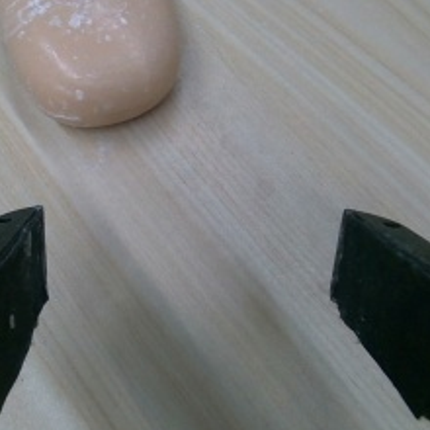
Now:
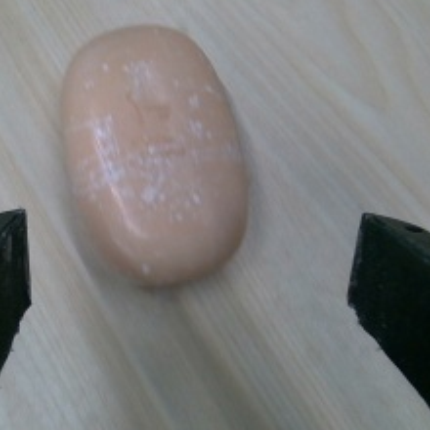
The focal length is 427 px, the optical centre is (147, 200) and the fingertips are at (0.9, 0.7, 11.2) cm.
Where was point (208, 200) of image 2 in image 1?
[135, 21]
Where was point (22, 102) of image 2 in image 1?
out of view
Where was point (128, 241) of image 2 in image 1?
[57, 68]
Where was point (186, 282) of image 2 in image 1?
[124, 121]
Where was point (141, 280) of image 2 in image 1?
[77, 112]
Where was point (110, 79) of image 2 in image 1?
out of view
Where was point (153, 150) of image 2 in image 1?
out of view
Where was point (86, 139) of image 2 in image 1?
out of view
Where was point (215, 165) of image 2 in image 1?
out of view
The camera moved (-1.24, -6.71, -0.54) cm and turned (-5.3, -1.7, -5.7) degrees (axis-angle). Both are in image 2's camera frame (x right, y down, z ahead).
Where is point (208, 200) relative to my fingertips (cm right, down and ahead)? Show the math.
In image 1: (135, 21)
Lens distortion: small
With the camera's turn undone = (135, 21) rotated by (5.3, 1.7, 5.7) degrees = (168, -27)
Shift in y = -27 - 200 = -227 px
Pixels from centre = -27 - 200 = -227 px
Depth = (focal length * move down - pixels from centre * move ahead) / shift = (427 * (-6.71) - (-227) * (-0.54)) / (-227) = (-2865.17 - 122.58) / (-227) = -2987.75 / (-227) = 13.2 cm
Right of the camera = (x - centre x) * depth / focal length = (208 - 147) * 13.2 / 427 = 1.9 cm
Down from the camera = (y - centre y) * depth / focal length = (200 - 200) * 13.2 / 427 = 0.0 cm
Offset = (right, down, depth) - fingertips = (1.9, 0.0, 13.2) - (0.9, 0.7, 11.2) = (1.0, -0.7, 2.0) cm
Is that point where the fingertips would close? no
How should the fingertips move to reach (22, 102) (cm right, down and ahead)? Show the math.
In image 1: out of view, so can't triangulate
Depth by eye: about 16.7 cm
Right of the camera = (x - centre x) * depth / focal length = (22 - 147) * 16.7 / 427 = -4.9 cm
Down from the camera = (y - centre y) * depth / focal length = (102 - 200) * 16.7 / 427 = -3.8 cm
Offset = (right, down, depth) - fingertips = (-4.9, -3.8, 16.7) - (0.9, 0.7, 11.2) = (-5.8, -4.5, 5.5) cm
Is that point where the fingertips would close? no
